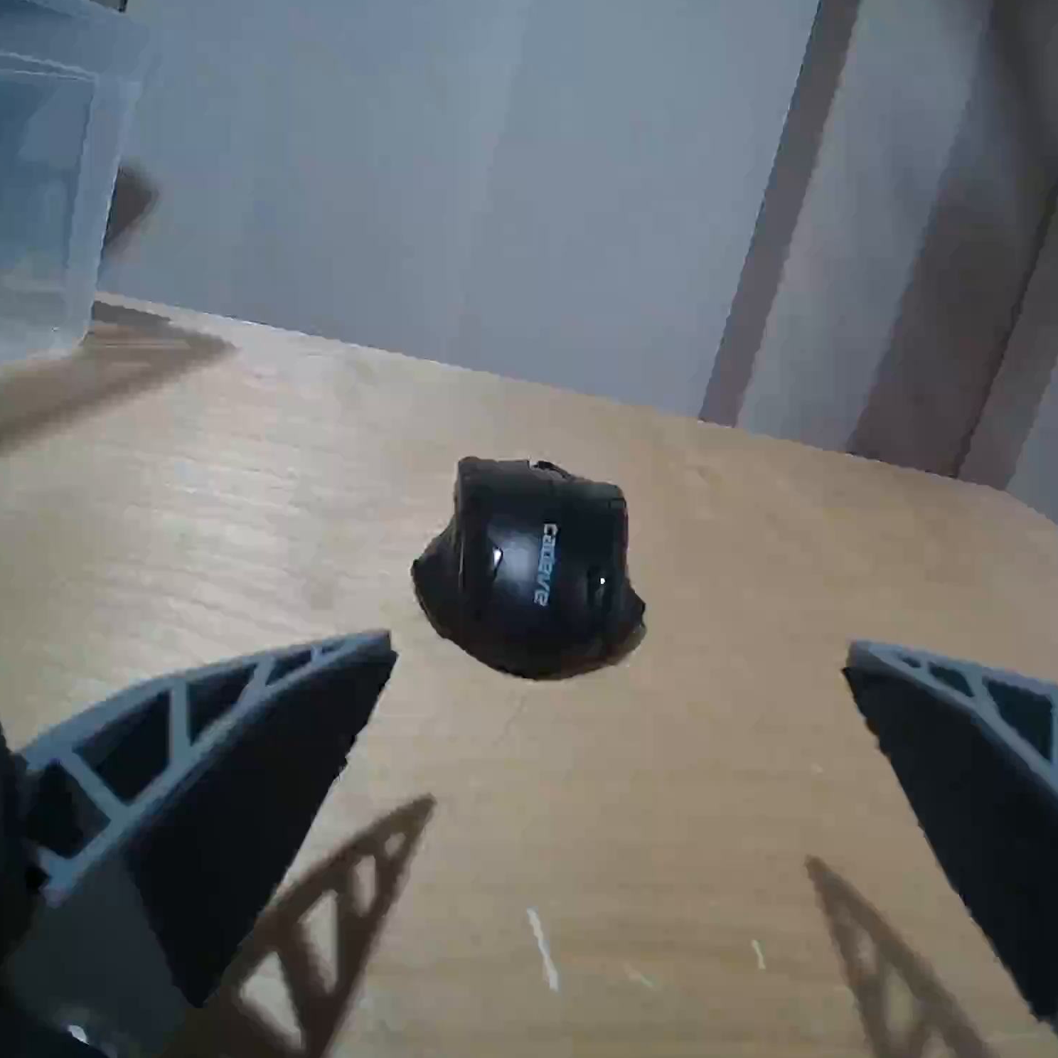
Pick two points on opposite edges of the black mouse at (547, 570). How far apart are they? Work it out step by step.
Physical size ~ 7.0 cm
Opposite edges: (412, 564), (628, 574)
Size in the image = sqrt((628 - 412)**2 + (574 - 564)**2) = 216 px
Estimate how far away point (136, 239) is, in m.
1.304
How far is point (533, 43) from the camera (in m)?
1.149
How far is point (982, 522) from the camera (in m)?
0.454
